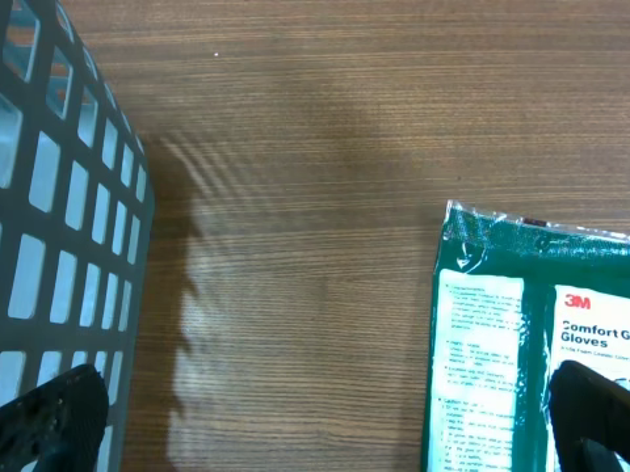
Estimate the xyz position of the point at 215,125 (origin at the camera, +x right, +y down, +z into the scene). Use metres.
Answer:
(-0.072, -0.081, 0.314)

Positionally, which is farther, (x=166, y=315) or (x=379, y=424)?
(x=166, y=315)

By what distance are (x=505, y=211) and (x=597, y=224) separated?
2.48 inches

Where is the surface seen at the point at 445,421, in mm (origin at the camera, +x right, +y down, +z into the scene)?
(75, 106, 239)

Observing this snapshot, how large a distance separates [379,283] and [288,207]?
0.265ft

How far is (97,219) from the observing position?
0.650ft

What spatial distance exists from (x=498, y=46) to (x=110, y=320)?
1.075 ft

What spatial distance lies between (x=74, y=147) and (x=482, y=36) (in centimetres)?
30.0

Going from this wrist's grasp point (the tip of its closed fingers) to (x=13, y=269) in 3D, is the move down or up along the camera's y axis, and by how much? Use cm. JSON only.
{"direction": "up", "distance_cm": 2.3}

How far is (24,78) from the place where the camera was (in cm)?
15.1

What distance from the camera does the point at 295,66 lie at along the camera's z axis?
12.80 inches

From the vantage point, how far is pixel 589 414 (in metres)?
0.07

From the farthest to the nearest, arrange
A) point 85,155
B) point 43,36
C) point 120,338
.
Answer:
point 120,338, point 85,155, point 43,36

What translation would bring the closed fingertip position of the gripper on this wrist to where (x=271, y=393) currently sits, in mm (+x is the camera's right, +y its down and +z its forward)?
(-29, 63, 167)

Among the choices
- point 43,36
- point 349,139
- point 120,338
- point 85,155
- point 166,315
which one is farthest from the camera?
point 349,139

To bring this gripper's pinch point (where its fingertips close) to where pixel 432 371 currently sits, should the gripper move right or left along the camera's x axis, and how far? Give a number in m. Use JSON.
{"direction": "right", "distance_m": 0.067}

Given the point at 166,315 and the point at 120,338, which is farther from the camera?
the point at 166,315

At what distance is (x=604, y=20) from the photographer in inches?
12.86

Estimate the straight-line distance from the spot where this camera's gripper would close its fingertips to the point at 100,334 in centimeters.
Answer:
15.2

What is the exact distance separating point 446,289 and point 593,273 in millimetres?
94

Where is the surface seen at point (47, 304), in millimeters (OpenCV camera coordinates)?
(-97, 25, 158)

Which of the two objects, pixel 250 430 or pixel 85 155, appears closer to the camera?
pixel 85 155

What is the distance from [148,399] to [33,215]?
0.16 m

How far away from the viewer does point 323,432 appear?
255 millimetres

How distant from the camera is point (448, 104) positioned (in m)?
0.31

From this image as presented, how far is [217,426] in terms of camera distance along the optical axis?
0.26m

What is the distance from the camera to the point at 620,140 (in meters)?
0.30
